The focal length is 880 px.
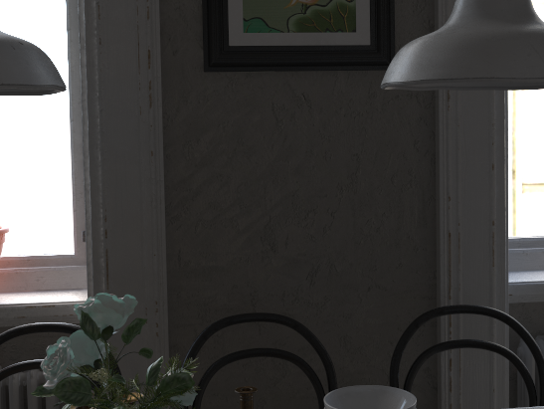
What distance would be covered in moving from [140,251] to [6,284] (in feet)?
1.95

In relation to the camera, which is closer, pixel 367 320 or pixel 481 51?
pixel 481 51

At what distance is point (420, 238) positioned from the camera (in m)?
2.45

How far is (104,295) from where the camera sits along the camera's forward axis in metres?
1.37

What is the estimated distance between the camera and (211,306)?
7.88ft

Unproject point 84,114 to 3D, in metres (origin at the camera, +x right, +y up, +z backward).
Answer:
(-0.49, 0.23, -2.32)

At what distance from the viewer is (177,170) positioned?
236 cm

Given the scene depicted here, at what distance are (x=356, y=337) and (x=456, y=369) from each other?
296mm

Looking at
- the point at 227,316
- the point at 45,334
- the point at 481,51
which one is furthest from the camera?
the point at 45,334

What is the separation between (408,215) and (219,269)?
1.78 feet

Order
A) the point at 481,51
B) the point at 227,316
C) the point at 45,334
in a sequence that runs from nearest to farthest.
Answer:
the point at 481,51
the point at 227,316
the point at 45,334

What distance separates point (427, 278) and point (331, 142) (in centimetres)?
47

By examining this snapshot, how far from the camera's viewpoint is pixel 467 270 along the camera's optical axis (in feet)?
8.01

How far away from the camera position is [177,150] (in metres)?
2.35

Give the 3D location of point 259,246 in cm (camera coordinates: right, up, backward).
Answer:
(-3, -11, -240)

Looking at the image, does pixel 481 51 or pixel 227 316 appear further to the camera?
pixel 227 316

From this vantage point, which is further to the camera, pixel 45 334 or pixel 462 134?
pixel 45 334

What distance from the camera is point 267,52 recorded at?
235 centimetres

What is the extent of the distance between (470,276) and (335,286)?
0.38 m

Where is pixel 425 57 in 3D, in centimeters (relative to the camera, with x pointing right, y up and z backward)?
(24, 23, -137)

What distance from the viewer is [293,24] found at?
7.71ft

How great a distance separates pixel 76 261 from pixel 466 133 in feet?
4.08

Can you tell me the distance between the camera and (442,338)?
2.44m
